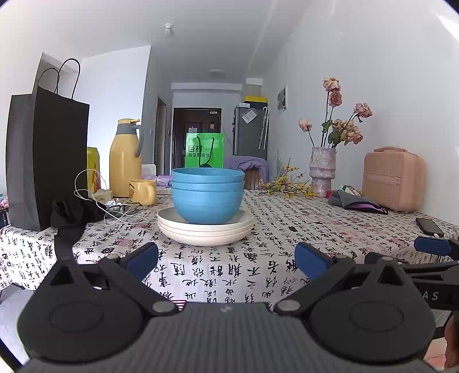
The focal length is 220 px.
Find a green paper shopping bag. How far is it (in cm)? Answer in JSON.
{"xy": [204, 150], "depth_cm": 91.8}
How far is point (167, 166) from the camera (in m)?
4.804
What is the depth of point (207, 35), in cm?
244.0
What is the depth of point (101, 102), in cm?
268.6
